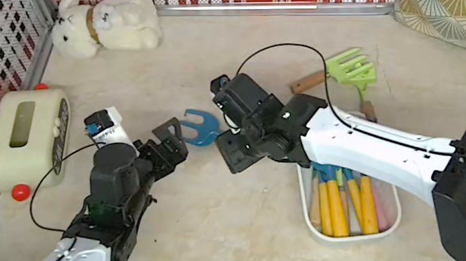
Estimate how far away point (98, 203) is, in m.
0.672
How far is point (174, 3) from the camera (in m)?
1.287
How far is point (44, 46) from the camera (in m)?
1.237
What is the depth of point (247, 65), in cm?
81.7
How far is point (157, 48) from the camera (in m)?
1.136
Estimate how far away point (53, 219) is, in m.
0.688
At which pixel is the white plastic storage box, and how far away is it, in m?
(341, 205), 0.874 m
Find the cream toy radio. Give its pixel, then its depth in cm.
(27, 148), 88.8 cm
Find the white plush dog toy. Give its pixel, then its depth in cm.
(129, 18), 106.7 cm
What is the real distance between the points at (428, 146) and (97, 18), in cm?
78.6
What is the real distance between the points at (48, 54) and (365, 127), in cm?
84.3
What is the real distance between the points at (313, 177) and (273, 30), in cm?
42.7
